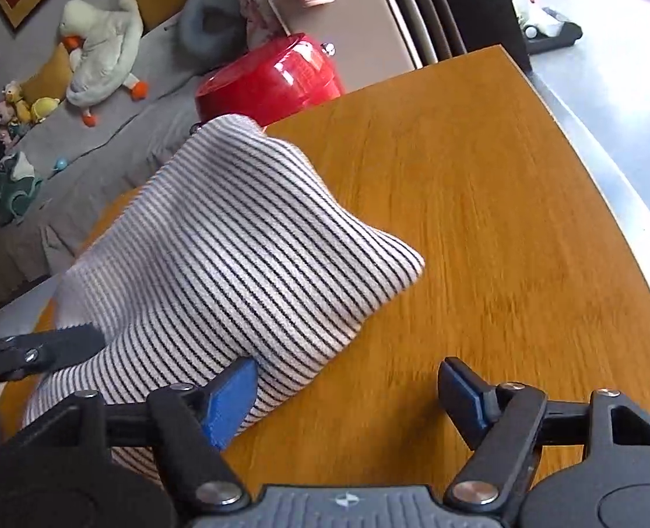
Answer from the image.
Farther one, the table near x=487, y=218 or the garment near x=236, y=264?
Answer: The table.
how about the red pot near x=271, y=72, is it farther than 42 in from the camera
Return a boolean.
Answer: False
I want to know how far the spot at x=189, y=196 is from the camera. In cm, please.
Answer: 21.3 cm.
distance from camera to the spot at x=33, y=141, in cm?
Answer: 182.0 cm.
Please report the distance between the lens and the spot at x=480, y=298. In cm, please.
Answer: 18.4 cm.
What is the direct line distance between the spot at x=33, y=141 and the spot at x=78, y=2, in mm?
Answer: 744 mm.
